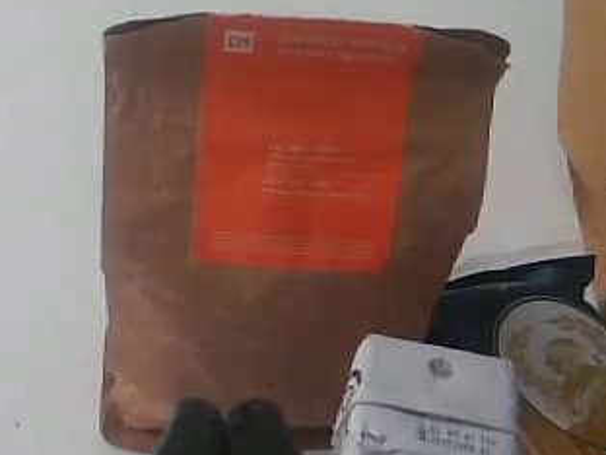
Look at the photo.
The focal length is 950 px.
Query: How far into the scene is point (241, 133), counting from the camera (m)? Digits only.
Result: 0.297
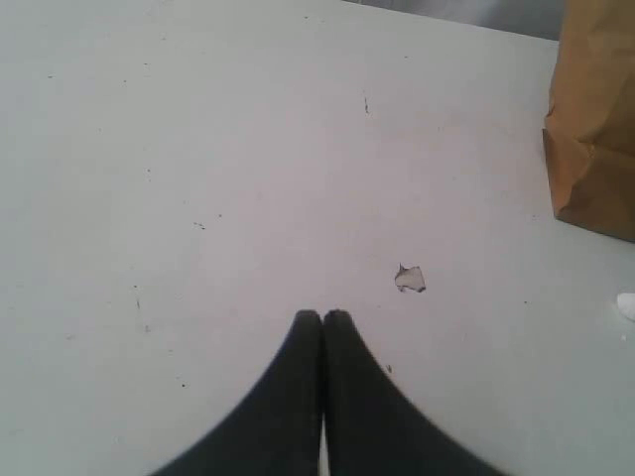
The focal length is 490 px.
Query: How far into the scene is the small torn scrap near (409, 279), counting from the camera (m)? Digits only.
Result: 0.318
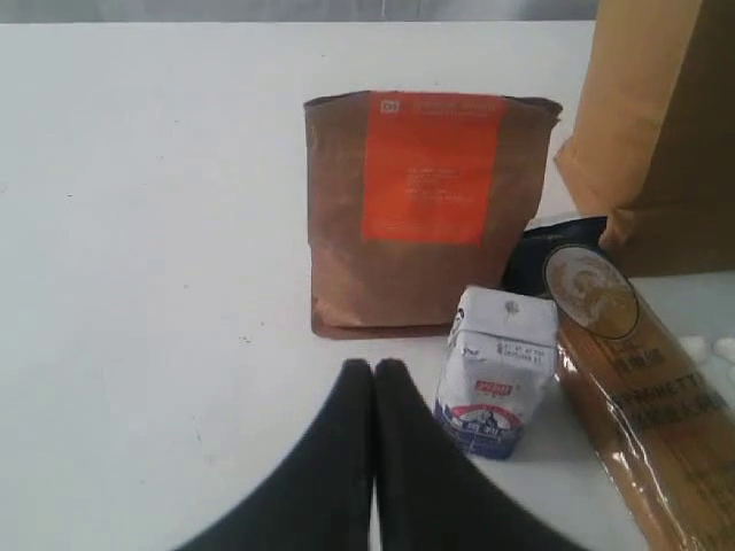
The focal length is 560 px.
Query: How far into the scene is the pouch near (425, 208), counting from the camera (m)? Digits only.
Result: 0.297
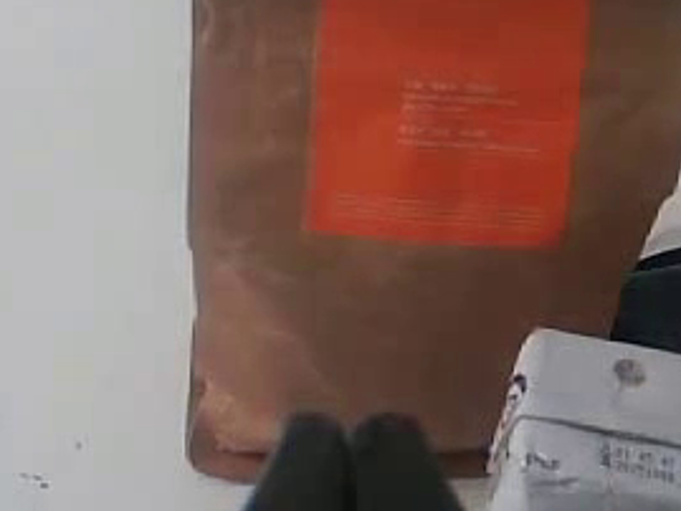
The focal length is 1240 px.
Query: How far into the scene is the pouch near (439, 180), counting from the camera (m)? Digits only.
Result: 0.308
